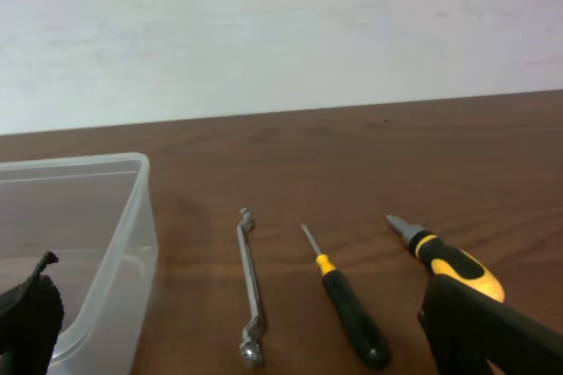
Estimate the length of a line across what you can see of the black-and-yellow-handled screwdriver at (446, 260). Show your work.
True size ≈ 10.3 cm
Edges: (393, 229), (504, 294)
Size in the image = √((504 − 393)² + (294 − 229)²) = 129 px
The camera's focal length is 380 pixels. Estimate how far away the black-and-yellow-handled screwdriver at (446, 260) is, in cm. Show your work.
Depth = focal length × true size ÷ size in the image = 380 × 10.3 ÷ 129 = 30.3 cm
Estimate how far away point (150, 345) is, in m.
0.275
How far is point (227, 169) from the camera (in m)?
0.479
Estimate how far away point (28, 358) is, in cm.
8.4
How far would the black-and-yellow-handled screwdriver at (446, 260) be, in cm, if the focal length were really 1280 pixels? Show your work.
Depth = focal length × true size ÷ size in the image = 1280 × 10.3 ÷ 129 = 102.2 cm
